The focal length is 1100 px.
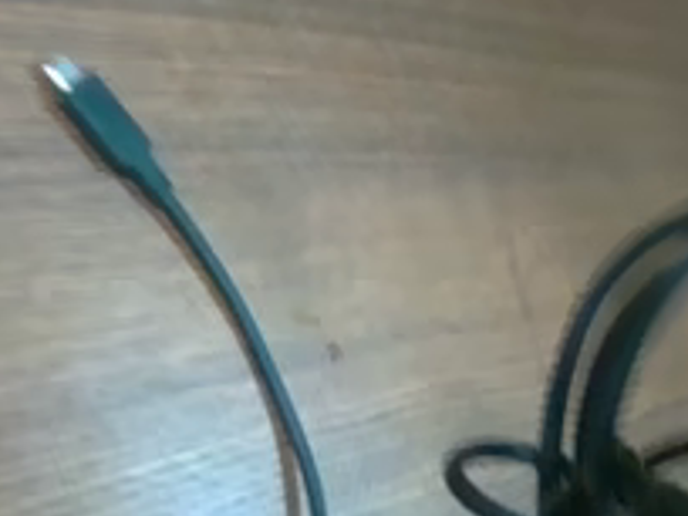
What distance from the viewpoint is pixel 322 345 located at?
300 millimetres

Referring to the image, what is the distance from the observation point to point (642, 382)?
0.408 metres

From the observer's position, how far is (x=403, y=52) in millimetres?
367

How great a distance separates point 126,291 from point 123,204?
0.074ft

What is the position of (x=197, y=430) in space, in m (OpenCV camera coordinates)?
(-0.035, 0.042, 0.262)

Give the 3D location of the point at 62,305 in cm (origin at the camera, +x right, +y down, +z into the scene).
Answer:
(-6.3, 1.1, 24.8)

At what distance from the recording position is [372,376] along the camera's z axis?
12.17 inches

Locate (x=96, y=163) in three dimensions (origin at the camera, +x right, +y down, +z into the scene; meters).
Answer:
(-0.059, -0.022, 0.267)

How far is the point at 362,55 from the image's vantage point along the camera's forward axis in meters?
0.352

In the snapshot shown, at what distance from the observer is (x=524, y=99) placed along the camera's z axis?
1.347 feet

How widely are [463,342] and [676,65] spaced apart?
0.235 metres

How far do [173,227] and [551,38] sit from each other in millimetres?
218

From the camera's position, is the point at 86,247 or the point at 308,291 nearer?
the point at 86,247

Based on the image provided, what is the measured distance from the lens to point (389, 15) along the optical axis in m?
0.368

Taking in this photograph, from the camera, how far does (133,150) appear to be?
0.894ft

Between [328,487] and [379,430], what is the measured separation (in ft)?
0.089

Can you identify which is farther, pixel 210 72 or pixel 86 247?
pixel 210 72

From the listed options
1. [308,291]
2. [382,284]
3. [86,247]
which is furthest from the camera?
[382,284]

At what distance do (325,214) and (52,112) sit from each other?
86 mm

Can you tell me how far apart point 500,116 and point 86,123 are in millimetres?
176

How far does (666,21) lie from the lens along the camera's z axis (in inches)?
20.48

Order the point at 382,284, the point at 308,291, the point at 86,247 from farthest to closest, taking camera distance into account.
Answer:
the point at 382,284
the point at 308,291
the point at 86,247
